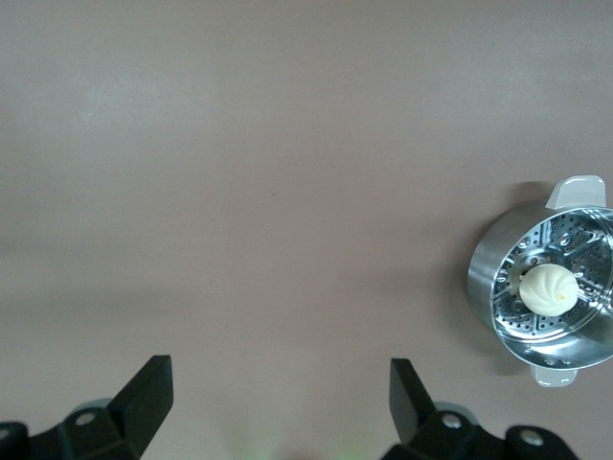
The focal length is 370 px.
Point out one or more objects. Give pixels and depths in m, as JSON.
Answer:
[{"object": "steamer bowl", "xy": [546, 288], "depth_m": 0.536}]

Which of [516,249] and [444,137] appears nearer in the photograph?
[444,137]

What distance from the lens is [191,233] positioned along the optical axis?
552 millimetres

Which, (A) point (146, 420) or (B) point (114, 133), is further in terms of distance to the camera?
(B) point (114, 133)

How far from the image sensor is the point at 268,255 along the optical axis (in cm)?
56.3

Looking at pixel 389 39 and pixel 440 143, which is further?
pixel 440 143

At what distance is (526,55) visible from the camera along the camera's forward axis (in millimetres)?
501

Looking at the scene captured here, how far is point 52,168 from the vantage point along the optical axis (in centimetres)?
52.6

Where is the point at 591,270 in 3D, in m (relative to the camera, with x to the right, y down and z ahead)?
(0.442, 0.061, 0.575)

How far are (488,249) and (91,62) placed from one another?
607 millimetres

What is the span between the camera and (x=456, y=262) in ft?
1.871

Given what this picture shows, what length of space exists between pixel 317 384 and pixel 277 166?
365mm

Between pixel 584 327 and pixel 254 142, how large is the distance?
588 mm

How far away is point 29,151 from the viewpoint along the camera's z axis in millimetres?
520

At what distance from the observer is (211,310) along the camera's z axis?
58.2 cm

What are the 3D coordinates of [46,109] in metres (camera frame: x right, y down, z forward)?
(-0.363, -0.168, 0.507)

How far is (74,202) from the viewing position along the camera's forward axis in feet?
1.766

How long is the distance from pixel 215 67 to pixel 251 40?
0.198ft
